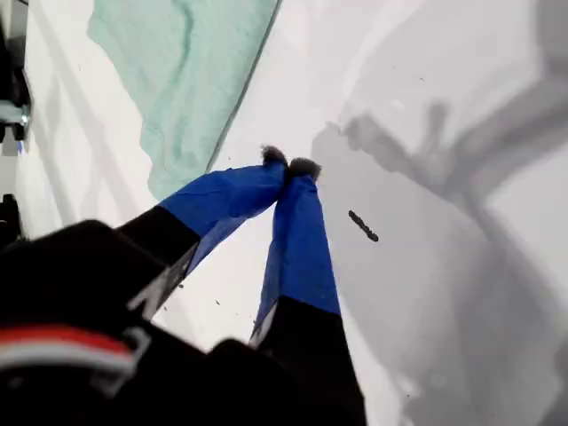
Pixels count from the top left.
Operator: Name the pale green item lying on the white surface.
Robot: A piece of cloth
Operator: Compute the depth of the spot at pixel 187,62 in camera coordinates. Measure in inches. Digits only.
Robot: 10.7
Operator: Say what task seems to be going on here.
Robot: The gripper seems to be cleaning up or handling small dark marks or bits on a white surface.
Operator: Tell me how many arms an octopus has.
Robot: An octopus has eight arms.
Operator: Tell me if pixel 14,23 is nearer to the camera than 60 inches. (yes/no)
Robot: yes
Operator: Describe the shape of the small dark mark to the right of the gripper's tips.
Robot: It is a short, thin, slightly wavy line.
